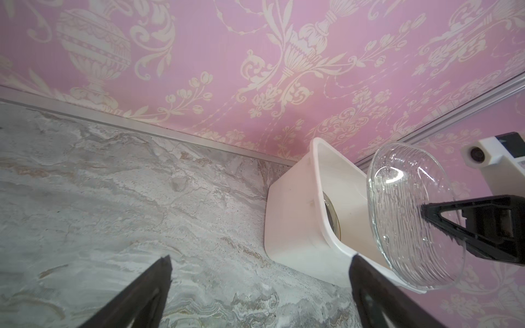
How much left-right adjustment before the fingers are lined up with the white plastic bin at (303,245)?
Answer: Should be 2.9 in right.
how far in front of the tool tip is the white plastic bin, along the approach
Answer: Close to 6.2 in.
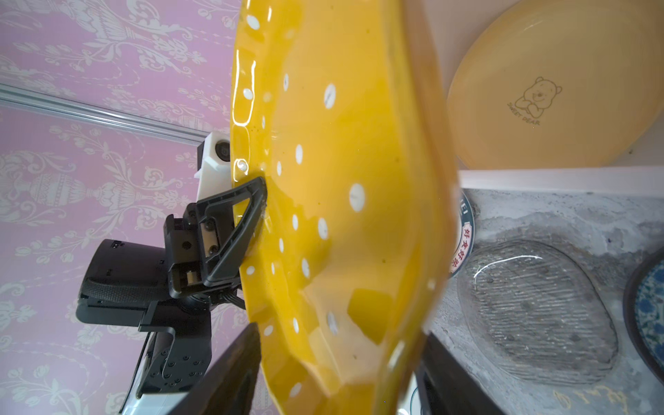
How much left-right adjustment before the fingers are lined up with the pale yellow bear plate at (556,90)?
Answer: Should be 9.8 in right.
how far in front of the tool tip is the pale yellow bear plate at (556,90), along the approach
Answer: Close to 8.8 in.
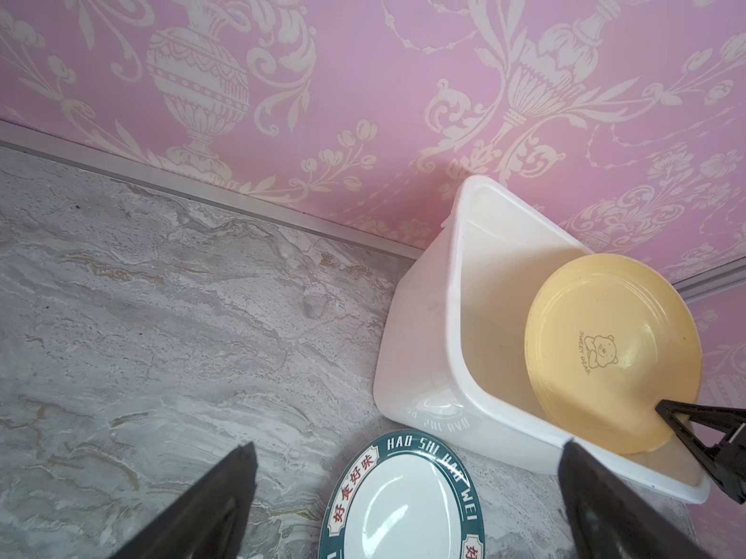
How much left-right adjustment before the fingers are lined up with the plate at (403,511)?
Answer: Should be 0.2 in left.
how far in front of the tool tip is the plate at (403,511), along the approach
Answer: Close to 5.1 in.
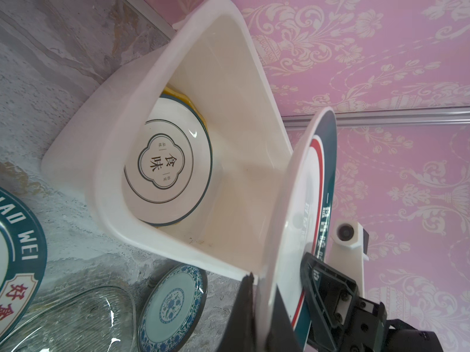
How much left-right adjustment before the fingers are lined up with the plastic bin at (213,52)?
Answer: Should be 2.2 in left.
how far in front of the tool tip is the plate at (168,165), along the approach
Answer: Close to 8.6 in.
